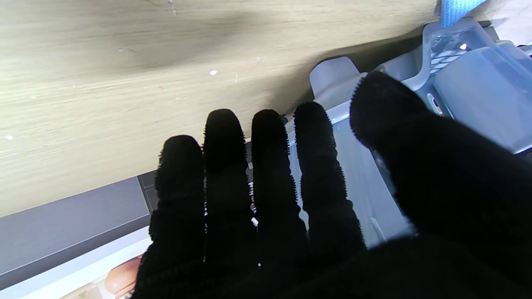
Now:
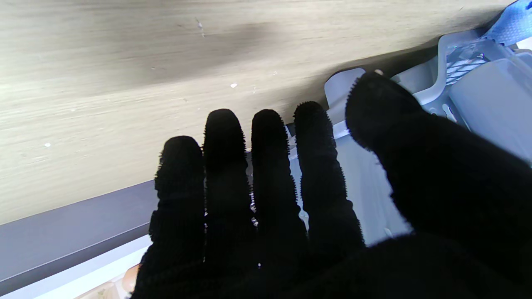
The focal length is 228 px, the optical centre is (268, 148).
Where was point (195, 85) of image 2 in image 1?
[170, 71]
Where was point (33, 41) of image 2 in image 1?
out of view
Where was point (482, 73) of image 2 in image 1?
[465, 62]
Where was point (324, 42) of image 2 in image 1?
[308, 26]
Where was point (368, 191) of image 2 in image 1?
[354, 181]
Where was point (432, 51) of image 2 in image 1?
[416, 41]
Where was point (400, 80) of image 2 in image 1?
[385, 70]
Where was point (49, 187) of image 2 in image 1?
[18, 185]
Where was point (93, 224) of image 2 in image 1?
[72, 223]
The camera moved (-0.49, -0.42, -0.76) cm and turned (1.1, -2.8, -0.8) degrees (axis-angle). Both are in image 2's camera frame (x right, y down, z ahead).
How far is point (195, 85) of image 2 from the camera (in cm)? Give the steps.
In image 1: (170, 71)
Lens distortion: small
Corrected for the turn = (170, 71) rotated by (-1.1, 2.8, 0.8) degrees = (185, 76)
Shift in x = 185 - 195 = -10 px
Pixels from centre = 185 - 268 = -83 px
Depth = (focal length * move right - pixels from centre * move ahead) / shift = (228 * (-0.49) - (-83) * (-0.76)) / (-10) = (-111.72 - 63.08) / (-10) = -174.8 / (-10) = 17.5 cm
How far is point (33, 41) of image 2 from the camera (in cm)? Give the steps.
In image 1: out of view, so can't triangulate
Depth by eye: about 9.2 cm
